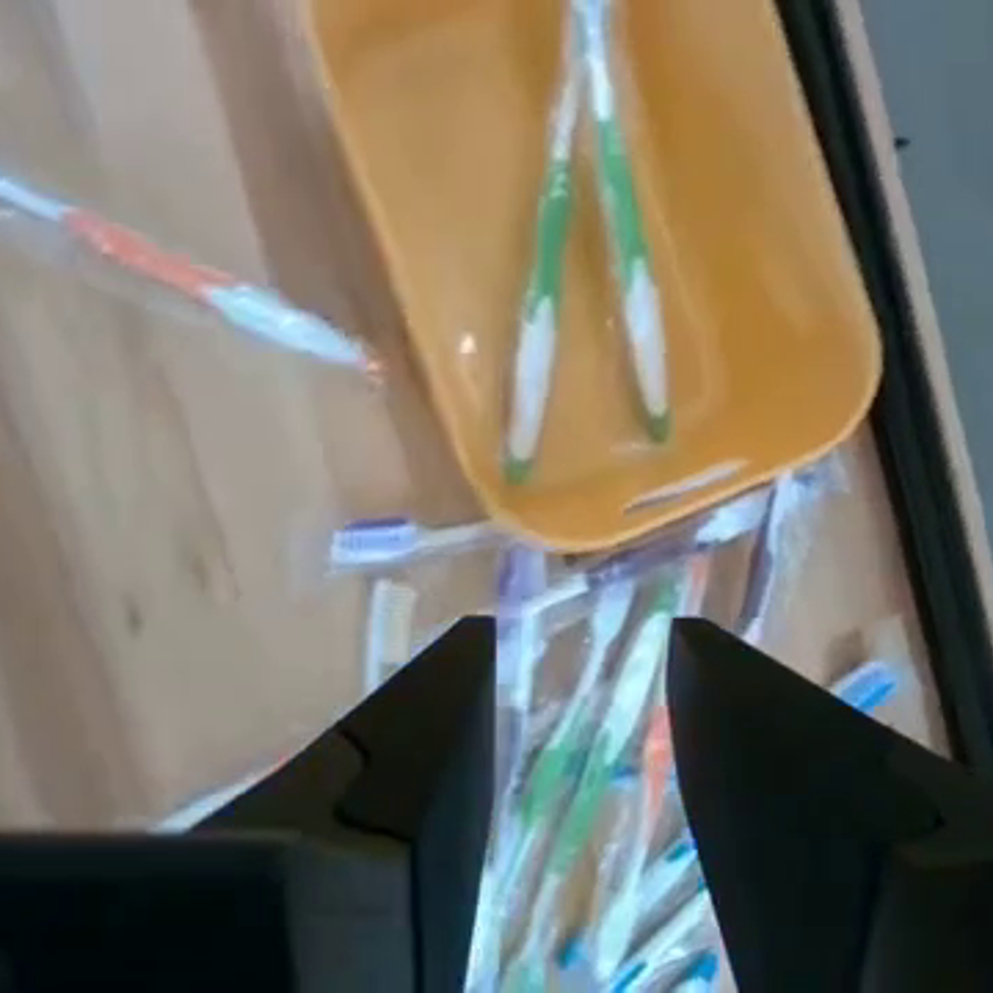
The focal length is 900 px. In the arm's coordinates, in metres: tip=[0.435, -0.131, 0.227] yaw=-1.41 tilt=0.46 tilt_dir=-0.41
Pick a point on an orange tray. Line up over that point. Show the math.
Orange tray: pixel (580, 249)
Where the gripper would land: (369, 562)
Error right in the image: about 0.082 m
Error up in the image: about 0.122 m
Image right, in the arm's axes = (cos(yaw), sin(yaw)) = (cos(-1.41), sin(-1.41)) = (0.160, -0.987)
Image up, in the arm's axes = (-sin(yaw), cos(yaw)) = (0.987, 0.160)
Move = error right * image right + error up * image up = 0.082 * (0.160, -0.987) + 0.122 * (0.987, 0.160) = (0.134, -0.061) m
New position = tip + move = (0.435, -0.131) + (0.134, -0.061) = (0.569, -0.192) m
Length of the move = sqrt(0.134^2 + (-0.061)^2) = 0.147 m
Lined up before moving (within 0.02 m)? 0.147 >= 0.02, so no
